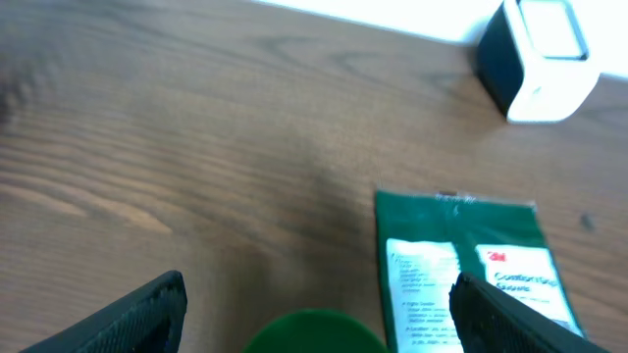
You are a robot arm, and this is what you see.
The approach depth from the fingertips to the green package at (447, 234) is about 5 inches.
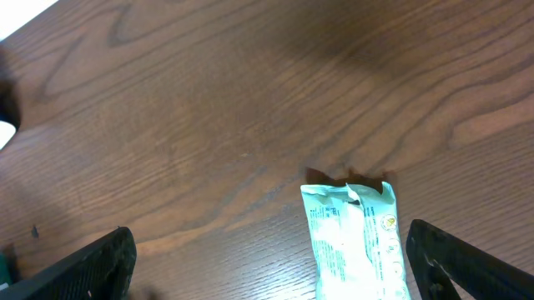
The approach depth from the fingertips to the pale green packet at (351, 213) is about 4 inches.
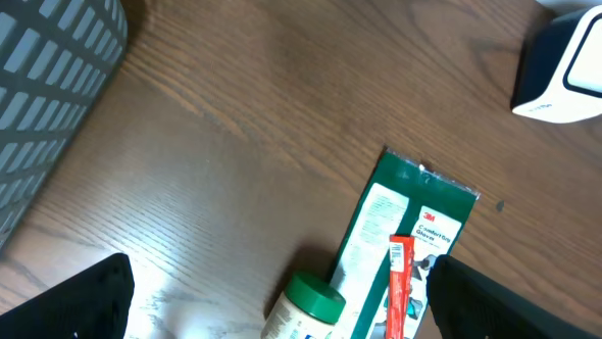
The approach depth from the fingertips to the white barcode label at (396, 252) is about 9 inches.
